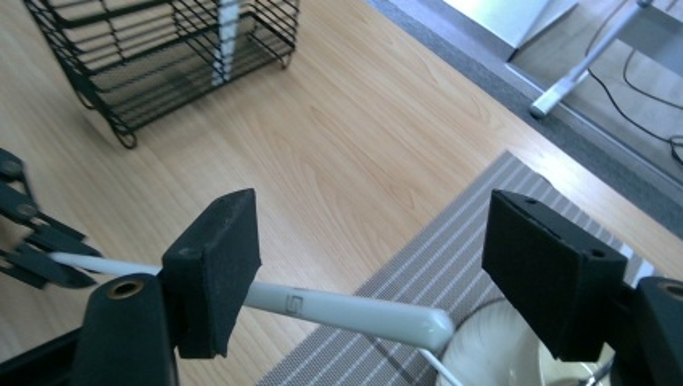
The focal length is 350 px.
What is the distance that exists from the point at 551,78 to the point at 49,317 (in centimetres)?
188.2

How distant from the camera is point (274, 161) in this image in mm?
335

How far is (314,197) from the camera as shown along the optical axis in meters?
0.323

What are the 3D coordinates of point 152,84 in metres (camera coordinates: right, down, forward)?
(-0.192, -0.110, 0.355)

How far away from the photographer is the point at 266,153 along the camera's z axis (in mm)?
339

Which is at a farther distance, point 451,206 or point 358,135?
point 358,135

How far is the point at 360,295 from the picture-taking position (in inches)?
11.06

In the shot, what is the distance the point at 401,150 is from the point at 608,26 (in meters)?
2.290

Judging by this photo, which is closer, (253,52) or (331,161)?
(331,161)

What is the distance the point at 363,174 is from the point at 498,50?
5.173 feet

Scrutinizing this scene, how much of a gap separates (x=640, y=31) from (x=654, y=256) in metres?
1.438

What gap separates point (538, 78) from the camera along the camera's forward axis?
1569mm

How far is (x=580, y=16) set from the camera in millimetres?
1959

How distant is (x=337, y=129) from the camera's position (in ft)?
1.221

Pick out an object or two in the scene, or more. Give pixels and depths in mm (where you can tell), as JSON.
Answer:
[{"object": "black wire rack", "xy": [161, 55]}, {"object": "white cup", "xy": [492, 354], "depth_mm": 267}, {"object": "grey striped mat", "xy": [450, 242], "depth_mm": 324}]

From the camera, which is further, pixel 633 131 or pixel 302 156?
pixel 633 131

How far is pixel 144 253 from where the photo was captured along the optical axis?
0.269m

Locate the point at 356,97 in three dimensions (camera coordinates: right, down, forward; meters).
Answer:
(0.019, -0.110, 0.404)
